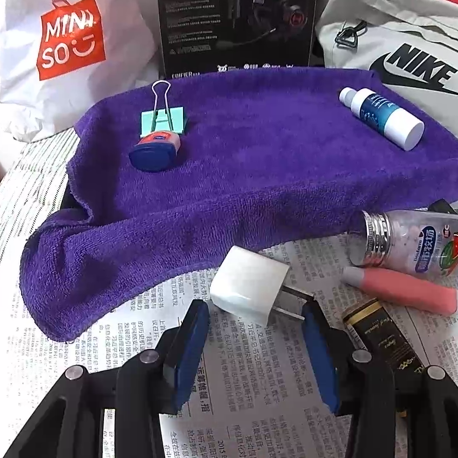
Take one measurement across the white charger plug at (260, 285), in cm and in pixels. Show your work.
Physical size ~ 3.1 cm
Opposite edges: (248, 322), (271, 258)
Size in the image = sqrt((271 - 248)**2 + (322 - 258)**2) = 68 px
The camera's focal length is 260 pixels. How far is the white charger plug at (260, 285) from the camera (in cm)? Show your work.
Depth = focal length * physical size / size in the image = 260 * 3.1 / 68 = 11.9 cm
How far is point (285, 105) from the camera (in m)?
0.253
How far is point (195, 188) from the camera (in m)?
0.174
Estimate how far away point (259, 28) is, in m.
0.263
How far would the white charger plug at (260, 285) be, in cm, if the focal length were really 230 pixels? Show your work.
Depth = focal length * physical size / size in the image = 230 * 3.1 / 68 = 10.5 cm
